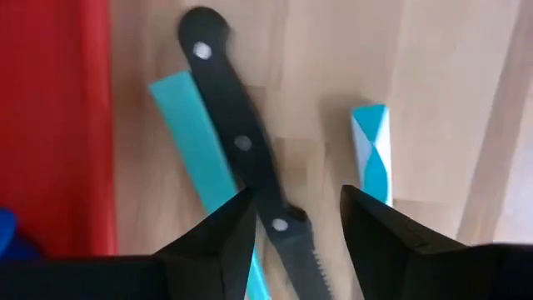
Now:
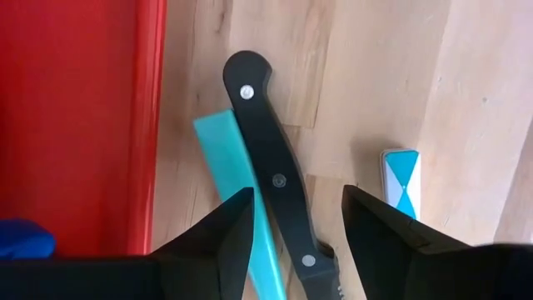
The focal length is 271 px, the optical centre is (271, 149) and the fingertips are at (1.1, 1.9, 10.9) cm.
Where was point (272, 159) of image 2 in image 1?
[235, 122]
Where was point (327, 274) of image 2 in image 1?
[301, 239]
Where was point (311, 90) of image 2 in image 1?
[272, 50]
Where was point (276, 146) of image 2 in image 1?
[239, 108]
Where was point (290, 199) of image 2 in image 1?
[257, 163]
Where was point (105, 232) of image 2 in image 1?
[73, 210]
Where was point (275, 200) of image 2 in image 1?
[241, 164]
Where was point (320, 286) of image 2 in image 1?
[295, 253]
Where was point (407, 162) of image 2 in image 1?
[375, 119]
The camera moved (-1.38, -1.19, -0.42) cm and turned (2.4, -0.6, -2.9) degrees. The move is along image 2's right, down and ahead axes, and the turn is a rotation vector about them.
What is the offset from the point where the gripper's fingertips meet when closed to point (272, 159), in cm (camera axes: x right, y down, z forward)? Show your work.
Match in image 1: (235, 122)
Lens distortion: small
Without the rotation = (235, 122) rotated by (-2.4, 0.6, 2.9) degrees = (239, 132)
Shift in x = 239 - 272 = -33 px
Pixels from centre = 239 - 271 = -32 px
Depth = (focal length · move right - pixels from centre · move ahead) / shift = (271 · (-1.38) - (-32) · (-0.42)) / (-33) = (-373.98 - 13.44) / (-33) = -387.42 / (-33) = 11.7 cm
Right of the camera = (x - centre x) · depth / focal length = (272 - 271) · 11.7 / 271 = 0.0 cm
Down from the camera = (y - centre y) · depth / focal length = (159 - 149) · 11.7 / 271 = 0.4 cm
Offset = (right, down, depth) - fingertips = (0.0, 0.4, 11.7) - (1.1, 1.9, 10.9) = (-1.1, -1.5, 0.8) cm
Between the fingers? maybe
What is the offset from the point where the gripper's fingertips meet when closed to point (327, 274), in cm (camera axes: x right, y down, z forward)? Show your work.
Match in image 1: (301, 239)
Lens distortion: small
Without the rotation = (301, 239) rotated by (-2.4, 0.6, 2.9) degrees = (299, 253)
Shift in x = 299 - 327 = -28 px
Pixels from centre = 299 - 271 = 28 px
Depth = (focal length · move right - pixels from centre · move ahead) / shift = (271 · (-1.38) - 28 · (-0.42)) / (-28) = (-373.98 - (-11.76)) / (-28) = -362.22 / (-28) = 12.9 cm
Right of the camera = (x - centre x) · depth / focal length = (327 - 271) · 12.9 / 271 = 2.7 cm
Down from the camera = (y - centre y) · depth / focal length = (274 - 149) · 12.9 / 271 = 6.0 cm
Offset = (right, down, depth) - fingertips = (2.7, 6.0, 12.9) - (1.1, 1.9, 10.9) = (1.6, 4.1, 2.0) cm
Between the fingers? no
